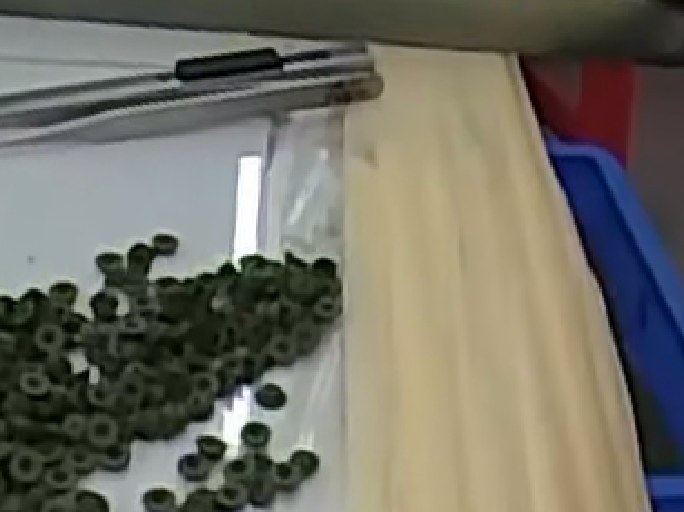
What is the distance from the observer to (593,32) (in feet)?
1.68

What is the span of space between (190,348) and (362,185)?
81 millimetres

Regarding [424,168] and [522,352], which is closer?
[522,352]

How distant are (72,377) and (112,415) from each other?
1.7cm

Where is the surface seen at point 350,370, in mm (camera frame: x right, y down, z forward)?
(2, 26, 378)

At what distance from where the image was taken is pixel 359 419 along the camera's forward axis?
1.199 ft

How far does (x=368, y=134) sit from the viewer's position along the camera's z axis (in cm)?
46.7

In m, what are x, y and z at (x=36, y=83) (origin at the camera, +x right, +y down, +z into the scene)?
(-0.092, -0.052, 0.479)

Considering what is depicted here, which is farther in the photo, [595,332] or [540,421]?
[595,332]

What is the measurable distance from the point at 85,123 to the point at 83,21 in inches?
2.89

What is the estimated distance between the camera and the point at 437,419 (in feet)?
1.20

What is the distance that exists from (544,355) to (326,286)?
54 mm

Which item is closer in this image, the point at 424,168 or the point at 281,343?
the point at 281,343

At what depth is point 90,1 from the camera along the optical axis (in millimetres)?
516

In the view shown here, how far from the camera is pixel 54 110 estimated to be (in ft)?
1.52

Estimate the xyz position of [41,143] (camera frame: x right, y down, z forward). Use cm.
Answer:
(-8.7, -3.2, 45.6)

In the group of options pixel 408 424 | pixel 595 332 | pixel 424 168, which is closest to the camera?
pixel 408 424

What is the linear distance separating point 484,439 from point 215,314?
7.5cm

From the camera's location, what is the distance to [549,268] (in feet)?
1.40

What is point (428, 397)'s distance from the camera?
0.37 m

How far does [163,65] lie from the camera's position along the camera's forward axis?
48.8 cm

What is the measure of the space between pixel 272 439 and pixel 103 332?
0.171 feet

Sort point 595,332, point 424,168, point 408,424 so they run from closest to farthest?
point 408,424, point 595,332, point 424,168
